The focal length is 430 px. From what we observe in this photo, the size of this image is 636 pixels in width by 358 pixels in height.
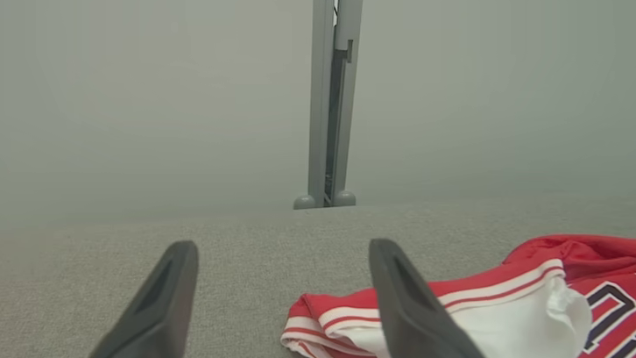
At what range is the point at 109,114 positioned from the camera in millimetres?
672

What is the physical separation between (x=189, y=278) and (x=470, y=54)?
729 millimetres

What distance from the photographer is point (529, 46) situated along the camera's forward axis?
73.7cm

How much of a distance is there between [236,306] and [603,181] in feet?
2.738

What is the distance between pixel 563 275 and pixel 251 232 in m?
0.276

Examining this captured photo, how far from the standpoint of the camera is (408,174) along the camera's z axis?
0.814m

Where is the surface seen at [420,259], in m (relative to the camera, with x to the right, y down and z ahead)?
(0.091, 0.072, 0.384)

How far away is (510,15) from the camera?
71.1 centimetres

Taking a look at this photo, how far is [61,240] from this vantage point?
42.1 centimetres

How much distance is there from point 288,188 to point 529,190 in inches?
18.58

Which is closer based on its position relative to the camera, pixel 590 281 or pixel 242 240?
pixel 590 281

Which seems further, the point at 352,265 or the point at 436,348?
the point at 352,265

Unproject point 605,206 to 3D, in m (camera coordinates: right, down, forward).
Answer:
(0.337, 0.033, 0.517)

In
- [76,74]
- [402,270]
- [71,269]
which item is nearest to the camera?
[402,270]

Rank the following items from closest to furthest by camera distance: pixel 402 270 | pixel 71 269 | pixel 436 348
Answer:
1. pixel 436 348
2. pixel 402 270
3. pixel 71 269

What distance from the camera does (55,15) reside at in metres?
0.602

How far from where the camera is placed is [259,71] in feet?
2.242

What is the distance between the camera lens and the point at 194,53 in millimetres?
656

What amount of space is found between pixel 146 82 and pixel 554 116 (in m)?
0.698

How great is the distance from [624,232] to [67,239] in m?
0.574

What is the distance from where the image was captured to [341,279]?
1.158 ft

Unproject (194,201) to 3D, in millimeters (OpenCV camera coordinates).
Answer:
(-222, 41, 760)

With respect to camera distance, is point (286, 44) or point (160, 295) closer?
point (160, 295)
